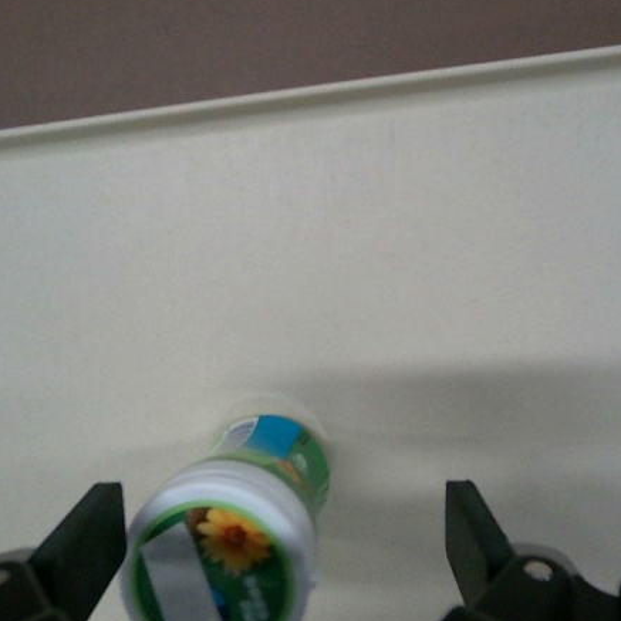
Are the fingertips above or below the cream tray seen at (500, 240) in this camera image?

below

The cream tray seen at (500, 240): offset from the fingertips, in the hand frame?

right by 3.2 inches, then up by 2.7 inches, then forward by 2.9 inches

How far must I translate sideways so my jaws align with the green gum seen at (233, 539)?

left by 0.6 inches

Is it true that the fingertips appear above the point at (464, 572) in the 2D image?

yes

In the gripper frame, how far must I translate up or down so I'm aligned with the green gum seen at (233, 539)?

down by 0.4 inches

